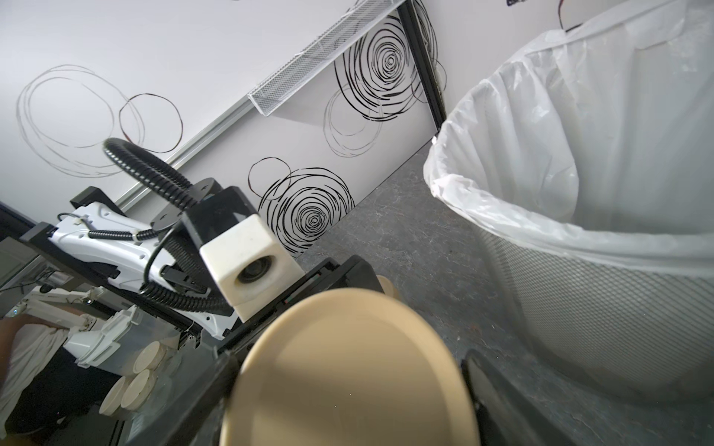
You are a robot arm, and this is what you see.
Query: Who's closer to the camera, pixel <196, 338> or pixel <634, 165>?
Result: pixel <634, 165>
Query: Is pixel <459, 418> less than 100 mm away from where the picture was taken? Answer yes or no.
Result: Yes
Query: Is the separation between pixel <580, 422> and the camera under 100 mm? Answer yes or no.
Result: No
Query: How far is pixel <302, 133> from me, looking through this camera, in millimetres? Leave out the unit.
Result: 713
